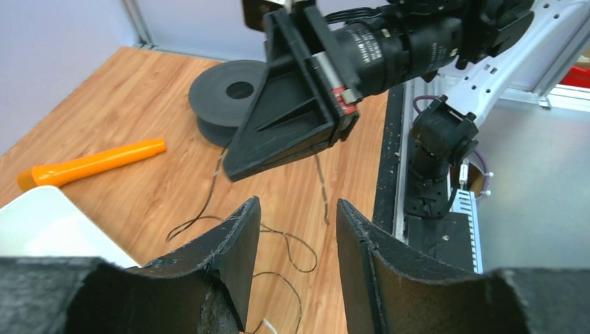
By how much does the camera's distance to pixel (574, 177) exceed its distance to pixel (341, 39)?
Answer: 329mm.
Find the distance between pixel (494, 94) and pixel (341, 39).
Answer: 297mm.
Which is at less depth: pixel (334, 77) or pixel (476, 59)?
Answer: Pixel (334, 77).
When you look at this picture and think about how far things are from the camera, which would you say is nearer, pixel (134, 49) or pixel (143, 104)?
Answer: Pixel (143, 104).
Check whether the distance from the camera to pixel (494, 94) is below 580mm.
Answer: Yes.
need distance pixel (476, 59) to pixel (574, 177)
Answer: 465mm.
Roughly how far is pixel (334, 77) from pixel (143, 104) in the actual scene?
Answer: 596mm.
